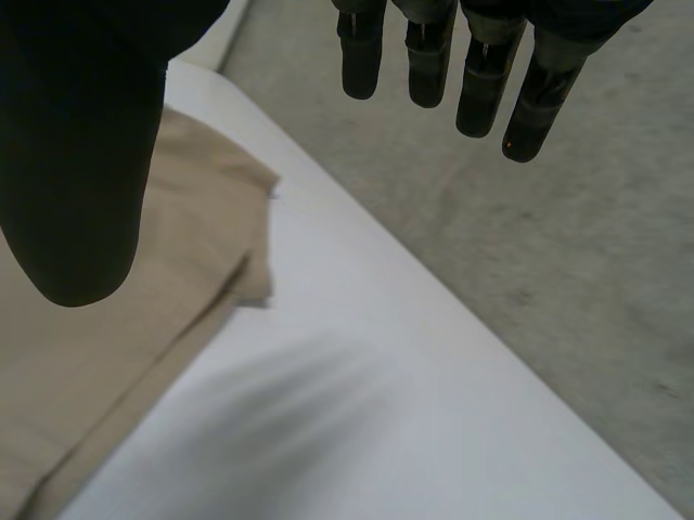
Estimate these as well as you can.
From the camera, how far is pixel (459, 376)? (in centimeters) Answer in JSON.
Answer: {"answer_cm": 51.3}
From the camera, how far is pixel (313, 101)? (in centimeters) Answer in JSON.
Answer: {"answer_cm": 81.6}
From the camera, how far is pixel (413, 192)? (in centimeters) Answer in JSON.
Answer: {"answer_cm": 71.9}
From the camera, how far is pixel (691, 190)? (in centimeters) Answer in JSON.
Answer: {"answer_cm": 51.5}
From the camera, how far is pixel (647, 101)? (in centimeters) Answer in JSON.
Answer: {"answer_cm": 53.1}
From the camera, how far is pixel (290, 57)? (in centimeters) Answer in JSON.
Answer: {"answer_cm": 84.0}
